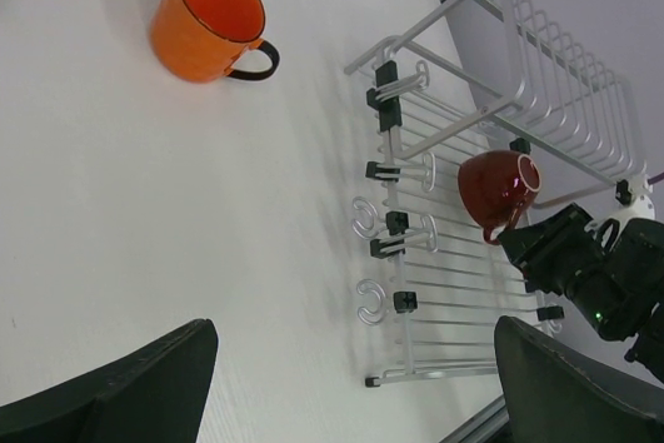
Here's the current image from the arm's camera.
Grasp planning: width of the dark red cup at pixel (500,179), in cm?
I'd say 10.0cm.
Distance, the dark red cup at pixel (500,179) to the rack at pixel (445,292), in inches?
Somewhere around 6.8in.
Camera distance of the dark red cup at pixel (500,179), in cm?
Its depth is about 61.5cm.
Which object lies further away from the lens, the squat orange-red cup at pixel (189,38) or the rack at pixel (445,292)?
I think the rack.
